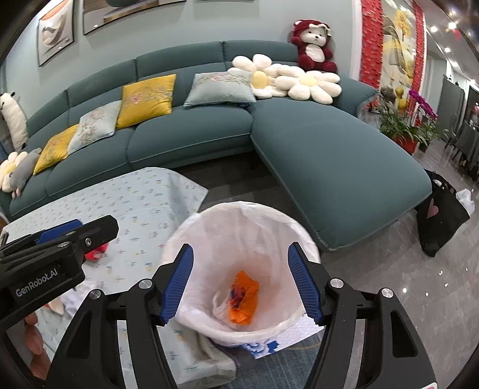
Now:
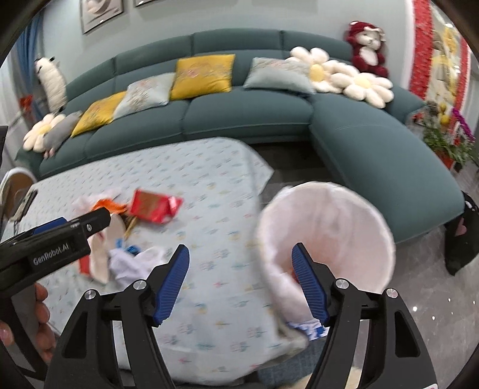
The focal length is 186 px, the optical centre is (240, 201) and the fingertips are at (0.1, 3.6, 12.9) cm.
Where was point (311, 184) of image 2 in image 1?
[223, 205]
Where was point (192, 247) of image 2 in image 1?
[116, 280]
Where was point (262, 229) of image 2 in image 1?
[166, 259]
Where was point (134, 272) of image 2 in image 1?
[72, 305]
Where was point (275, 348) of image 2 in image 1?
[192, 370]
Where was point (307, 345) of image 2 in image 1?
[237, 367]
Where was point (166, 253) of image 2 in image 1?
[99, 286]
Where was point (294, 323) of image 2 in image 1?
[226, 342]
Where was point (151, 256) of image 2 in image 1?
[83, 289]
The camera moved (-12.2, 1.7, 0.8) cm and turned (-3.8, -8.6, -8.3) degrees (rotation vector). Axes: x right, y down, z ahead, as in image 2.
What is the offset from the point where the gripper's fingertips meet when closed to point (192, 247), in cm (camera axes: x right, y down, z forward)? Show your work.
Same point in image 1: (116, 280)
Lens distortion: too large to triangulate
Depth ≈ 30.1 cm
Right of the camera ≈ -8.3 cm
Down from the camera ≈ 7.9 cm
From the fingertips = (right, down, depth) − fingertips = (-8.3, 7.9, 30.1) − (0.1, 3.6, 12.9) = (-8.4, 4.3, 17.2) cm
Between the fingers? no
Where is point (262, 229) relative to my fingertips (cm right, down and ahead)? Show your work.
Same point in image 1: (166, 259)
Lens distortion: too large to triangulate
Depth ≈ 28.4 cm
Right of the camera = (x − centre x) × depth ÷ focal length = (262 − 240) × 28.4 ÷ 186 = 3.4 cm
Down from the camera = (y − centre y) × depth ÷ focal length = (229 − 201) × 28.4 ÷ 186 = 4.3 cm
From the fingertips = (right, down, depth) − fingertips = (3.4, 4.3, 28.4) − (0.1, 3.6, 12.9) = (3.3, 0.7, 15.5) cm
Between the fingers? no
